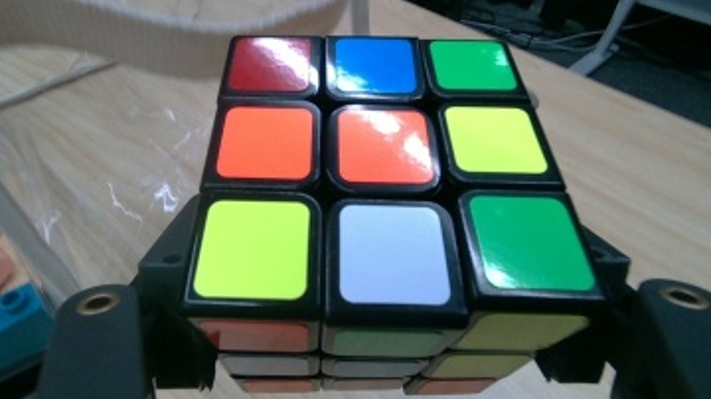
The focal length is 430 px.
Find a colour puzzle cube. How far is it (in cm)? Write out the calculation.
Pixel: (392, 269)
Edge pixels: (197, 213), (574, 218)
Span in the image = sqrt((574 - 197)^2 + (218 - 213)^2) = 377 px
Physical span: about 6.2 cm
Depth = focal length * physical span / span in the image = 430 * 6.2 / 377 = 7.1 cm
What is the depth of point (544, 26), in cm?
187.6
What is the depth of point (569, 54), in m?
1.719
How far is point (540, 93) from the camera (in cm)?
37.6
